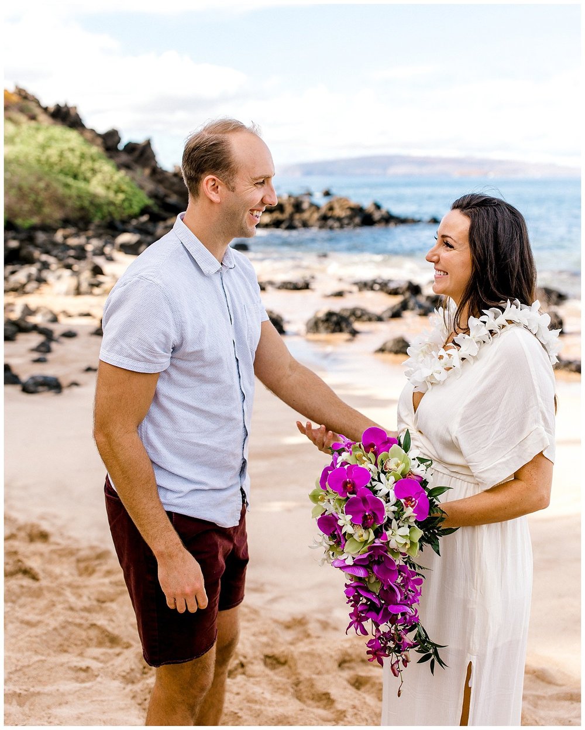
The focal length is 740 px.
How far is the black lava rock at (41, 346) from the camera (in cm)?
1053.9
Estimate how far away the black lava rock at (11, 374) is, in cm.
891.4
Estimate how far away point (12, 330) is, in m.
11.445
